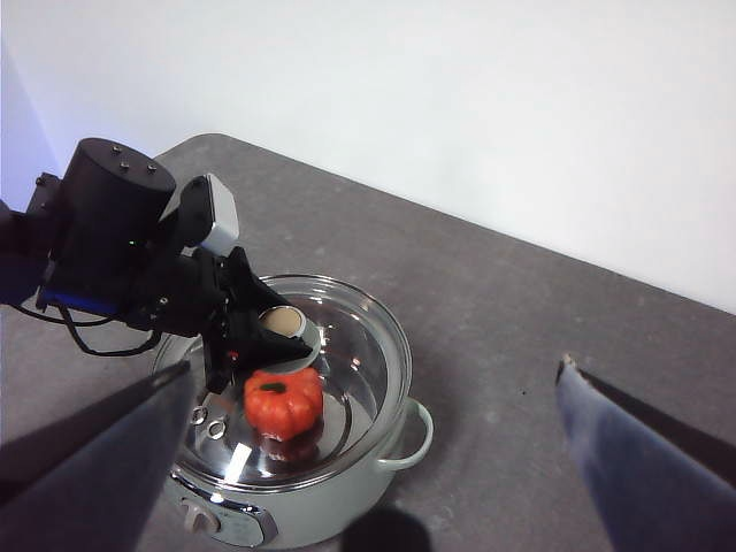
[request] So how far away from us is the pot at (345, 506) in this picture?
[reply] 0.461 meters
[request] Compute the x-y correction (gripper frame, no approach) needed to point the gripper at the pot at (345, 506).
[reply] 0.027 meters to the left / 0.286 meters down
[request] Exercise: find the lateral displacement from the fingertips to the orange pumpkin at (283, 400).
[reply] 0.089 meters to the left
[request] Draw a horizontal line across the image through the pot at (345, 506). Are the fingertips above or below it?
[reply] above
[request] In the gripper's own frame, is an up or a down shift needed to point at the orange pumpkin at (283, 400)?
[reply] down
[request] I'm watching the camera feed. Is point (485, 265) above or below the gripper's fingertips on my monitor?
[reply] above
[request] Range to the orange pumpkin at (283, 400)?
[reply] 0.499 meters
